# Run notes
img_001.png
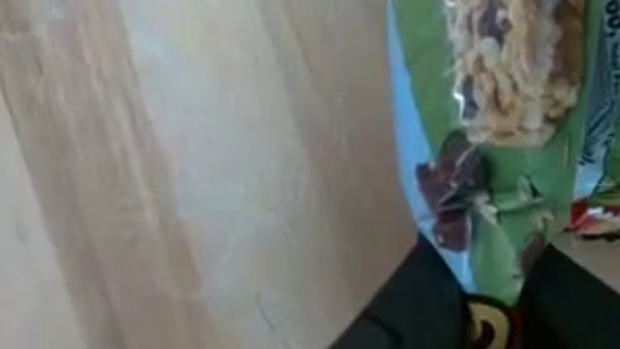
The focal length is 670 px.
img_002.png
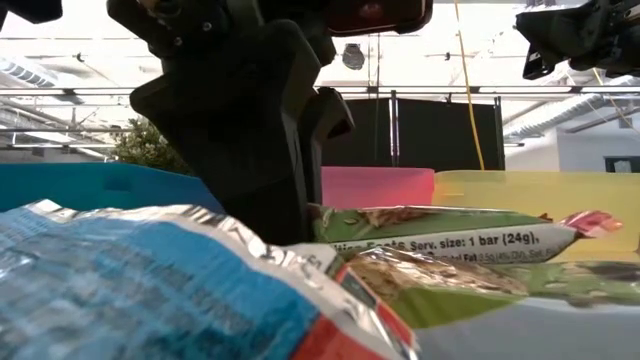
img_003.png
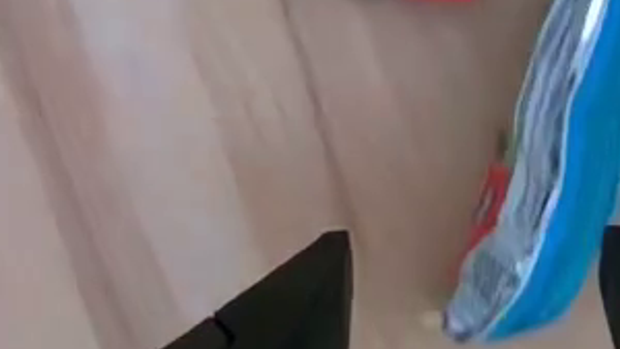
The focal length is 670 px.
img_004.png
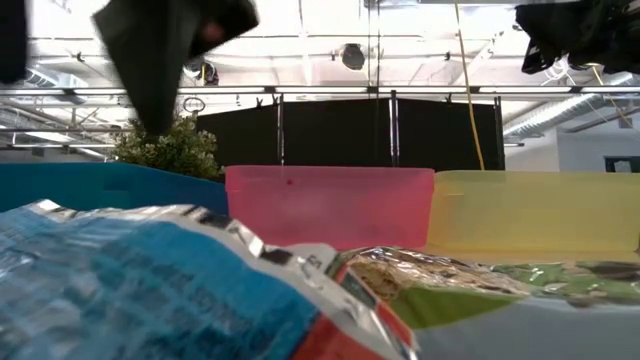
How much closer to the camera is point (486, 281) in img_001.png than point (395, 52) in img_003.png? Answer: 0.074 m
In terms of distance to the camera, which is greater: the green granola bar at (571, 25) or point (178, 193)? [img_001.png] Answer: Point (178, 193)
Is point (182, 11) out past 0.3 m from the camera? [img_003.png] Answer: No
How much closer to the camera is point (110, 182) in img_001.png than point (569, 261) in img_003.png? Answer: 0.025 m
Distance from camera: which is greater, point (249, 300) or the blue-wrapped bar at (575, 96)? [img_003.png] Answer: The blue-wrapped bar at (575, 96)
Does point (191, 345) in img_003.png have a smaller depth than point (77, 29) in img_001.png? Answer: Yes
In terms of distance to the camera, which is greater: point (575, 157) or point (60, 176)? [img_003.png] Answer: Point (60, 176)
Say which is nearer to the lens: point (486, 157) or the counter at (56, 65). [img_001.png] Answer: Point (486, 157)
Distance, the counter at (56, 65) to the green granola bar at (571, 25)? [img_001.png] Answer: 0.075 m
